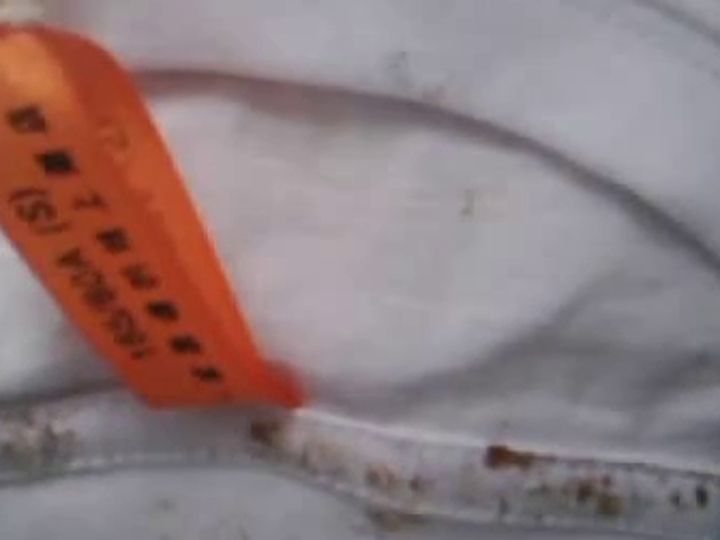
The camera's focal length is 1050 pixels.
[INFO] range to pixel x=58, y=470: 124 millimetres
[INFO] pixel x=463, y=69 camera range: 107 millimetres
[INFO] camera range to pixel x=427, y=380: 117 millimetres
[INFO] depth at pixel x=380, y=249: 113 millimetres
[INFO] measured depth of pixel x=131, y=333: 107 millimetres
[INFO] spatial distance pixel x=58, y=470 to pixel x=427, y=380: 45 millimetres
